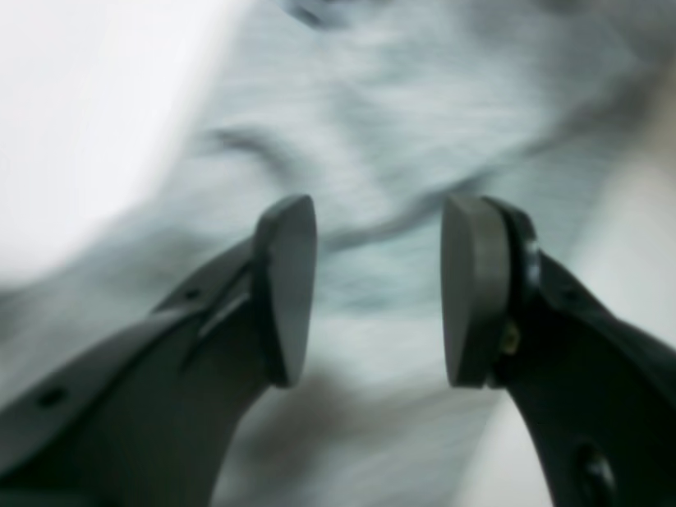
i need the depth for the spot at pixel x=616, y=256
About 20.6 cm.
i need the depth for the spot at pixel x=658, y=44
About 20.5 cm.
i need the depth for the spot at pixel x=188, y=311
About 8.2 cm.
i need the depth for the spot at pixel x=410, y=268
About 20.3 cm.
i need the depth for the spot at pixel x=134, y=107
About 21.8 cm.
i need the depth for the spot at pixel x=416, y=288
About 20.3 cm.
